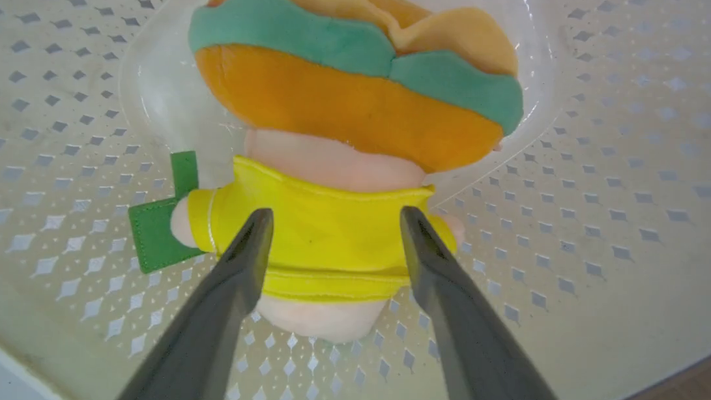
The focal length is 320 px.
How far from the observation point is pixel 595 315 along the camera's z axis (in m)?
0.117

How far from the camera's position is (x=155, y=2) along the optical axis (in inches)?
6.62

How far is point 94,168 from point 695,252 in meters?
0.262

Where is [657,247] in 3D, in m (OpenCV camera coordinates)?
(0.115, 0.018, 0.122)

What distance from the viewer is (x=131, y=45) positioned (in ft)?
0.580

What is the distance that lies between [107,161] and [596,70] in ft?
0.884

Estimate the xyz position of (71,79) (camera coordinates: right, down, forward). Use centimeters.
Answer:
(-14.5, -6.2, 15.2)

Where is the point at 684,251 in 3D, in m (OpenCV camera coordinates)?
(0.120, 0.019, 0.115)

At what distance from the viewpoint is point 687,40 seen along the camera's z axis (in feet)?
0.407

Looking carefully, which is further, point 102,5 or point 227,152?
point 227,152

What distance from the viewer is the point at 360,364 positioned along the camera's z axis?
14.8cm

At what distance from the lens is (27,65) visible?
0.129m

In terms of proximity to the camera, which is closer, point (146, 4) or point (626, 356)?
point (626, 356)

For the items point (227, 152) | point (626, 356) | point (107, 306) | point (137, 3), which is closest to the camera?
point (626, 356)

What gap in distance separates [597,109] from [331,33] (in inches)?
6.05

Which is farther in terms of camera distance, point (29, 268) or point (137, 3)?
point (137, 3)

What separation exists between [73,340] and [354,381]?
0.387 ft

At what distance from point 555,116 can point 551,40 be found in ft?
0.149

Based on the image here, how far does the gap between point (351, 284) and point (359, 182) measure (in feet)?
0.141

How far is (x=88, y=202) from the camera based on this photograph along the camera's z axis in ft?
0.481

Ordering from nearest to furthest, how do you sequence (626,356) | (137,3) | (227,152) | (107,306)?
1. (626,356)
2. (107,306)
3. (137,3)
4. (227,152)

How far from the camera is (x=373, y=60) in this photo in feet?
0.375

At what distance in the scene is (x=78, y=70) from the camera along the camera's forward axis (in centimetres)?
15.4
